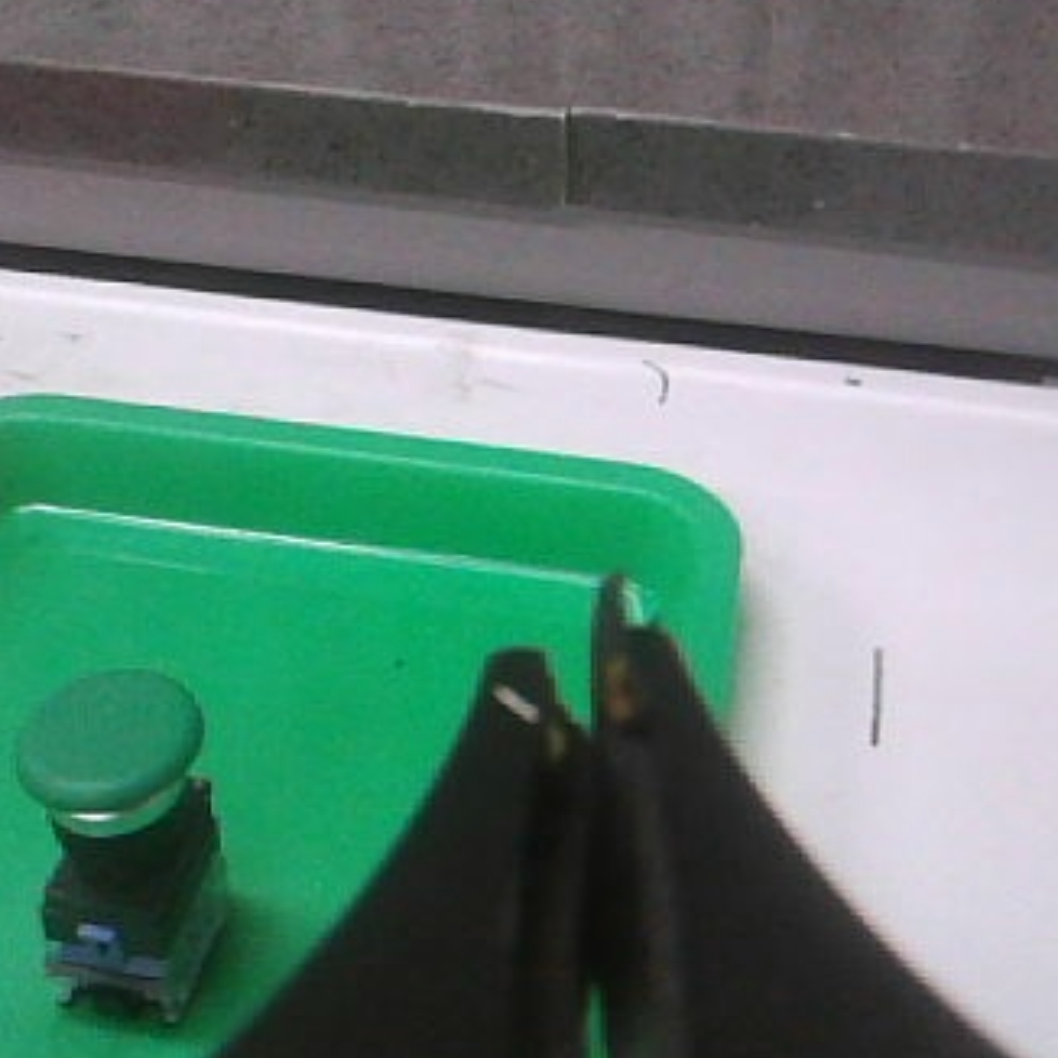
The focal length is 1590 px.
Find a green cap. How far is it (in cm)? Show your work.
Location: (115, 738)
Opposite edges: (21, 741), (199, 741)
Size in pixels = 199 − 21 = 178 px
True size ≈ 3.6 cm
Depth = focal length × true size / size in pixels = 1590 × 3.6 / 178 = 32.2 cm
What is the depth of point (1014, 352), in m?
0.591
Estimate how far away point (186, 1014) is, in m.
0.363
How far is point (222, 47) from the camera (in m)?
0.600
